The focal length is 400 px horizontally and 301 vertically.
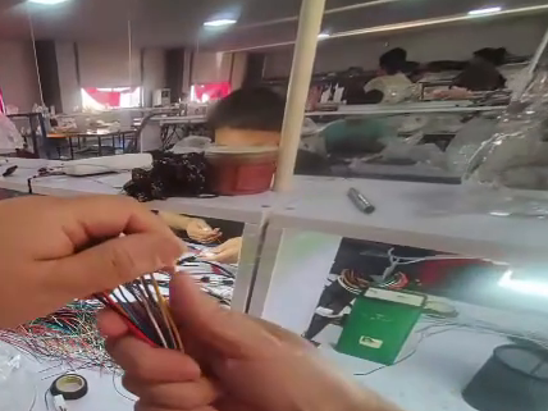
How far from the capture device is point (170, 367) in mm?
157

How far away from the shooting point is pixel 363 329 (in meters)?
0.717

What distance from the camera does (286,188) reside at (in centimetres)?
55.9

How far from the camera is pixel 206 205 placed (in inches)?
19.23

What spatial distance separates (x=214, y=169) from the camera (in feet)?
1.741

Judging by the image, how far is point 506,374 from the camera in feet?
2.124

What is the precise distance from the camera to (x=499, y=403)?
644 mm

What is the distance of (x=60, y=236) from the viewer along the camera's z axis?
0.454 feet
